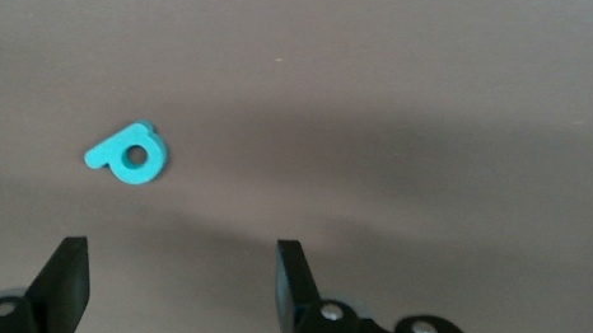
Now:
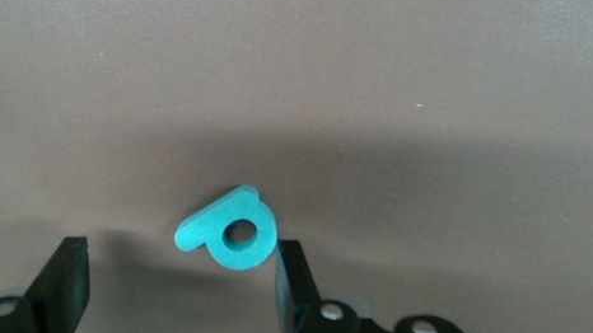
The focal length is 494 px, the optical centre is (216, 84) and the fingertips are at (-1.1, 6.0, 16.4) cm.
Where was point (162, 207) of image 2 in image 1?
[77, 136]
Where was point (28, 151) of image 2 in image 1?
out of view
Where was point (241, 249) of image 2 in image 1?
[135, 168]
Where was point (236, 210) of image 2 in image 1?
[131, 138]
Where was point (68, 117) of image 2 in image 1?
[7, 63]
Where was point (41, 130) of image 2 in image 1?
out of view
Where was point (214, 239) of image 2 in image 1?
[114, 160]
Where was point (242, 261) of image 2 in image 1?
[136, 177]
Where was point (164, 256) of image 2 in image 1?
[77, 172]
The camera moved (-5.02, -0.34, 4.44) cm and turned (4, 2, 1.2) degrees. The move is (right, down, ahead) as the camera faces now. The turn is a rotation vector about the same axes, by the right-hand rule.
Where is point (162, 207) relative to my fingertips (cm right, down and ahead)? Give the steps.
Same point in image 1: (77, 136)
Lens distortion: small
With the camera's turn undone = (77, 136) rotated by (-4, -2, -1.2) degrees = (58, 175)
Parallax in x = 58 - 162 = -104 px
Pixels from centre = 58 - 216 = -158 px
Depth = (focal length × move right - pixels from centre × move ahead) / parallax = (494 × (-5.02) - (-158) × 4.44) / (-104) = (-2479.88 - (-701.52)) / (-104) = -1778.36 / (-104) = 17.1 cm
Right of the camera = (x - centre x) × depth / focal length = (162 - 216) × 17.1 / 494 = -1.9 cm
Down from the camera = (y - centre y) × depth / focal length = (207 - 84) × 17.1 / 494 = 4.3 cm
Offset = (right, down, depth) - fingertips = (-1.9, 4.3, 17.1) - (-1.1, 6.0, 16.4) = (-0.8, -1.7, 0.7) cm
Between the fingers? maybe
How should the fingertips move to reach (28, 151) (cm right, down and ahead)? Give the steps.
Same point in image 1: out of view, so can't triangulate
Depth ≈ 17.4 cm
Right of the camera = (x - centre x) × depth / focal length = (28 - 216) × 17.4 / 494 = -6.6 cm
Down from the camera = (y - centre y) × depth / focal length = (151 - 84) × 17.4 / 494 = 2.4 cm
Offset = (right, down, depth) - fingertips = (-6.6, 2.4, 17.4) - (-1.1, 6.0, 16.4) = (-5.5, -3.6, 1.0) cm
Between the fingers? no
